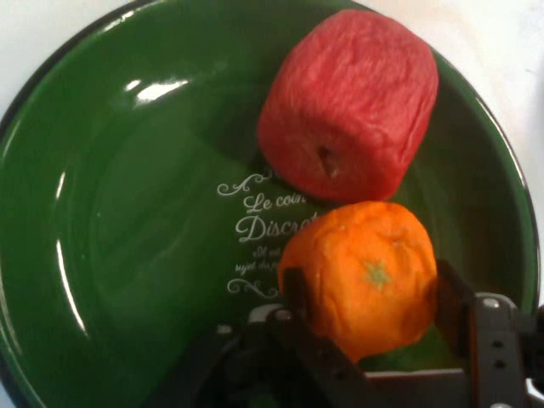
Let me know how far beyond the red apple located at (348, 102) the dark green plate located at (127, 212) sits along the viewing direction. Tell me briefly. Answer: The dark green plate located at (127, 212) is farther by 3.6cm.
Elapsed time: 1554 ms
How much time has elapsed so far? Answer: 1554 ms
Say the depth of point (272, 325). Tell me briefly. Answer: It's roughly 12.8cm from the lens.
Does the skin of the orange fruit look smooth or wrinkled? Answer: It looks wrinkled and dented.
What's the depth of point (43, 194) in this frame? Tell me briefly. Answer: Roughly 21.1cm.
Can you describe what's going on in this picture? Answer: A dark gripper reaches in from the bottom of the view, with its fingers on either side of a wrinkled orange fruit. The fruit is over a glossy green plate with white decorative lettering, next to a wrinkled red object that looks like an apple. The plate sits on a pale surface.
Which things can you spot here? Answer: A green plate, a wrinkled red apple-like object, an orange fruit and a dark gripper
